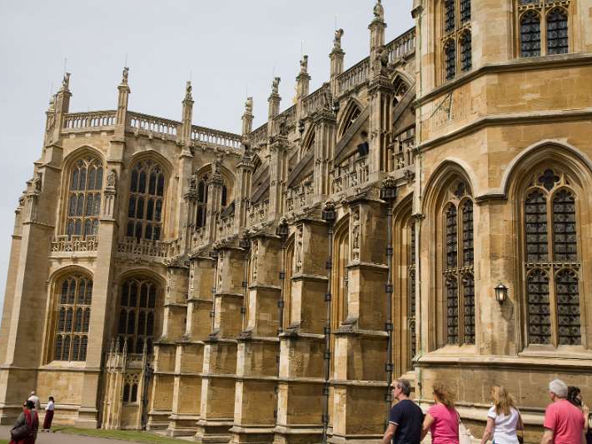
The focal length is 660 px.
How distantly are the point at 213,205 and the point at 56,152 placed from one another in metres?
11.8

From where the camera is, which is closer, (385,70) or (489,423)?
(489,423)

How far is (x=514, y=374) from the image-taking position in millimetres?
12744

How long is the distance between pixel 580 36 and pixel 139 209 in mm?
30600

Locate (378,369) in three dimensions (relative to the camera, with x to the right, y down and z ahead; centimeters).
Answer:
(237, 424, 1910)

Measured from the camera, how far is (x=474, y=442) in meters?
12.9

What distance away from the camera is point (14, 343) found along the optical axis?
3552 centimetres

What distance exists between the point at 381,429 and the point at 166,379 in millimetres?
18080

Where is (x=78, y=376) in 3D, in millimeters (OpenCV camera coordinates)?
(-11808, 8415, 35878)

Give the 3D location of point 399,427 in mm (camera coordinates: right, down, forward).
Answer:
(1182, 2356, 7614)

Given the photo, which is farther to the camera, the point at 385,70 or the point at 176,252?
the point at 176,252

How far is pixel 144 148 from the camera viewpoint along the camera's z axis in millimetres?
39914

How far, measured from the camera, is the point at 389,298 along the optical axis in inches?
760

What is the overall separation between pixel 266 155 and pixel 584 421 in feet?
106

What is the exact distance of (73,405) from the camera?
116ft

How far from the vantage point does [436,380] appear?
46.8 ft

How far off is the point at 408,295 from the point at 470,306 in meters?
4.99

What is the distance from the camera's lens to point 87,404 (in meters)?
34.9

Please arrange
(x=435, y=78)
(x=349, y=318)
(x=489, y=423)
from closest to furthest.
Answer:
(x=489, y=423), (x=435, y=78), (x=349, y=318)

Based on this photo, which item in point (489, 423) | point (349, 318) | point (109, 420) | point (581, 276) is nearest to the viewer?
point (489, 423)

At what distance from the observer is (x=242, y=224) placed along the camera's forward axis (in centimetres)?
3094

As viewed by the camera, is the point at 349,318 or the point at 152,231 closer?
the point at 349,318

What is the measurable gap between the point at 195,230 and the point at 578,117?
26311mm
